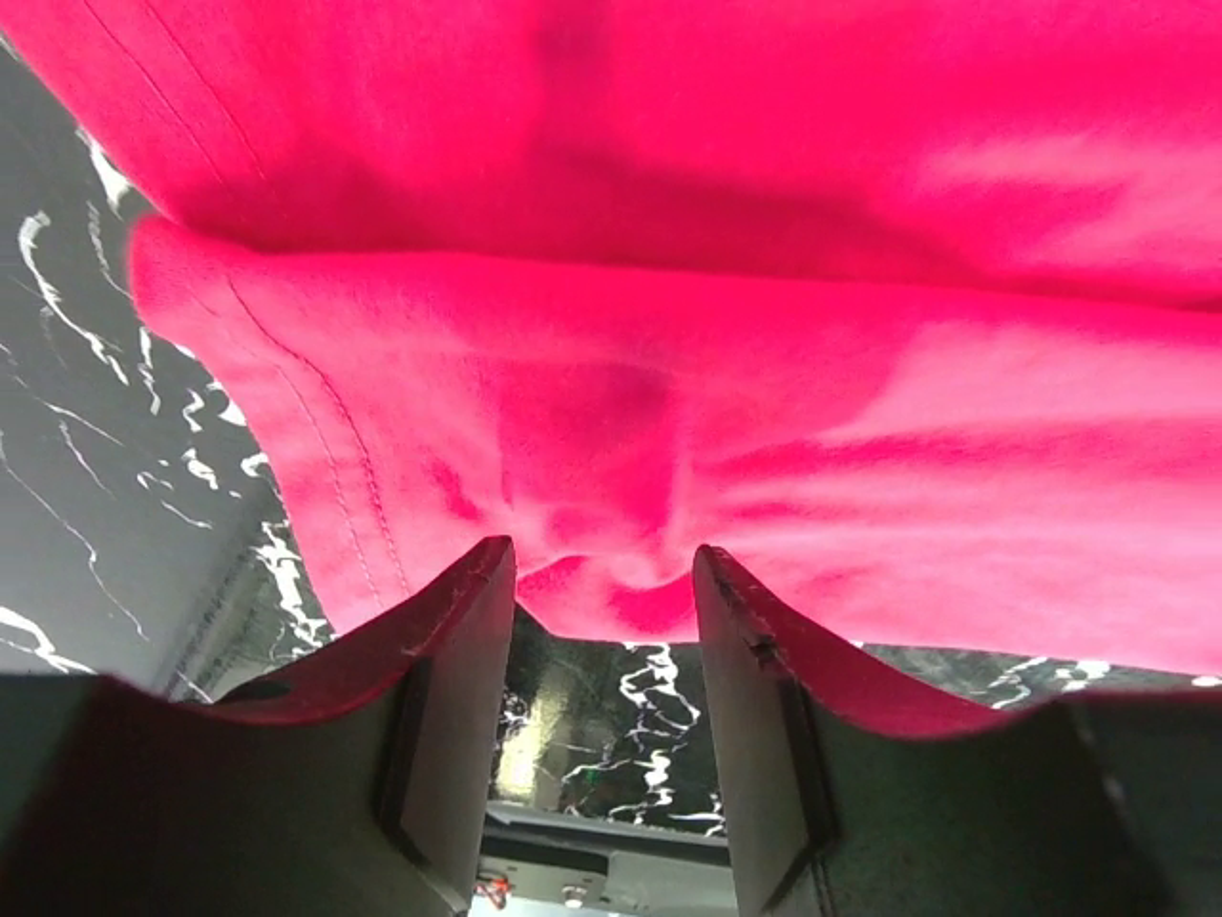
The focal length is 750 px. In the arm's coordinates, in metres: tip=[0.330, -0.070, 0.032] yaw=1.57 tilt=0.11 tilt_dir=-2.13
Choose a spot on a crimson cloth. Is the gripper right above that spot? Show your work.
Crimson cloth: at (829, 291)
Where the gripper would land: (607, 540)
Gap right in the picture ≈ 0.034 m
Gap up in the picture ≈ 0.056 m
Picture right, in the arm's axes = (cos(yaw), sin(yaw)) = (cos(1.57), sin(1.57)) = (0.001, 1.000)
Picture up, in the arm's axes = (-sin(yaw), cos(yaw)) = (-1.000, 0.001)
Move = gap right · picture right + gap up · picture up = 0.034 · (0.001, 1.000) + 0.056 · (-1.000, 0.001) = (-0.056, 0.034) m
New position = tip + move = (0.330, -0.070) + (-0.056, 0.034) = (0.274, -0.036) m
Distance to move = √((-0.056)² + 0.034²) = 0.066 m
Lined up (within 0.02 m)? 0.066 ≥ 0.02, so no
